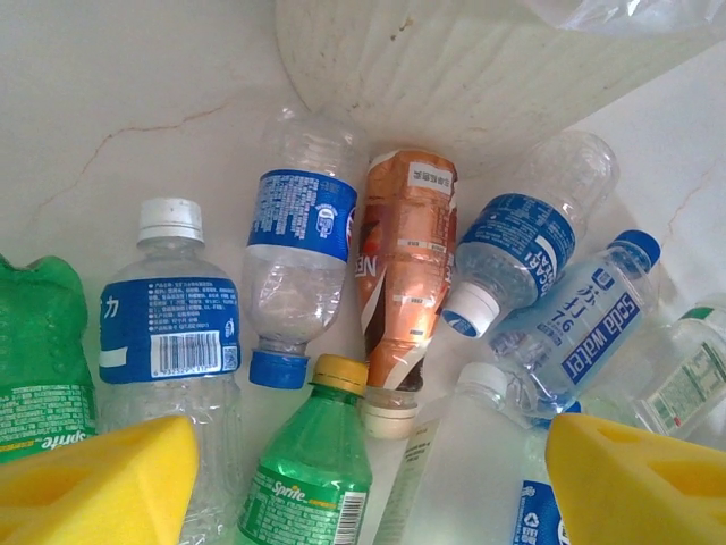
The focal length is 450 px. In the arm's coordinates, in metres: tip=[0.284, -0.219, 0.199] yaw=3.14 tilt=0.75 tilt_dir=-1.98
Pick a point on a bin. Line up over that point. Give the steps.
Bin: pixel (477, 68)
Where the gripper would land: (268, 399)
Error right in the picture ≈ 0.068 m
Error up in the picture ≈ 0.139 m
Picture right, in the arm's axes = (cos(yaw), sin(yaw)) = (cos(3.14), sin(3.14)) = (-1.000, 0.002)
Picture up, in the arm's axes = (-sin(yaw), cos(yaw)) = (-0.002, -1.000)
Move = error right · picture right + error up · picture up = 0.068 · (-1.000, 0.002) + 0.139 · (-0.002, -1.000) = (-0.068, -0.139) m
Target = tip + move = (0.284, -0.219) + (-0.068, -0.139) = (0.216, -0.358) m
Distance to move = √((-0.068)² + (-0.139)²) = 0.155 m
Lined up already (within 0.02 m)? 0.155 ≥ 0.02, so no
